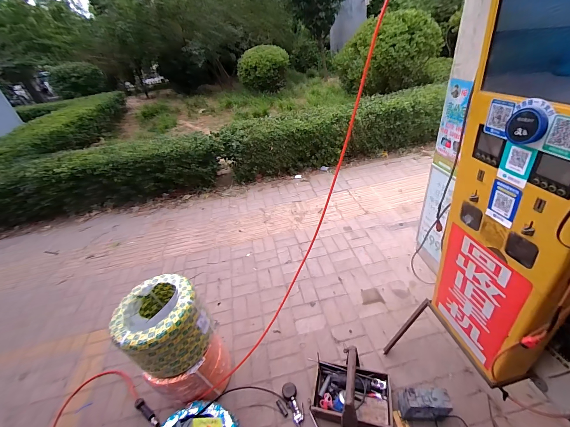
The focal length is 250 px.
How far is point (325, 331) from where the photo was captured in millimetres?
1515

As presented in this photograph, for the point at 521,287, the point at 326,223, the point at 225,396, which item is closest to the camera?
the point at 521,287

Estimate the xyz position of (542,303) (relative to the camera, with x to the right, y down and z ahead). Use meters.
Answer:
(0.671, 0.236, 0.665)

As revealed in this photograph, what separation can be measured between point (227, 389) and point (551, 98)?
1.570 m

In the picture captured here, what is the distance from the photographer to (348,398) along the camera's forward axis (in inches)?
39.93

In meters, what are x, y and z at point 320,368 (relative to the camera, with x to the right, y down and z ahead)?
(0.179, 0.780, 1.281)

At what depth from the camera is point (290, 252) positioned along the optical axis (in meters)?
2.052

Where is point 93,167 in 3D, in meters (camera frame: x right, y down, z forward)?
(-1.763, -0.427, 2.345)

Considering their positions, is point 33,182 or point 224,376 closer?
point 224,376

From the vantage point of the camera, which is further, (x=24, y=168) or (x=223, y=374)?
(x=24, y=168)

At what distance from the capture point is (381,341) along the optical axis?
144.8 cm

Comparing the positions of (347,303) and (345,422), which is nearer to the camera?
(345,422)

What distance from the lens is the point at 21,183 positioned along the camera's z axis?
1933 mm

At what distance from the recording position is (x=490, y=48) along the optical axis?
2.034 ft

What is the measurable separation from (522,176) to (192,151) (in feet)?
8.414

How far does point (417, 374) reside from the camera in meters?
1.257

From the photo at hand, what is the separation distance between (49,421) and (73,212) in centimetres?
164.8

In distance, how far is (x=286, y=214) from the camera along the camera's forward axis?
2.545 metres

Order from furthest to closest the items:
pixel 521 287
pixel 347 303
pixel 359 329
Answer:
pixel 347 303, pixel 359 329, pixel 521 287

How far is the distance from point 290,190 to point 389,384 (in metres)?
2.073

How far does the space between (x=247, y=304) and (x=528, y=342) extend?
136.7 centimetres

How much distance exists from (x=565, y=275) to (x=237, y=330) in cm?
146.1

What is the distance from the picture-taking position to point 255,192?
2.895 metres
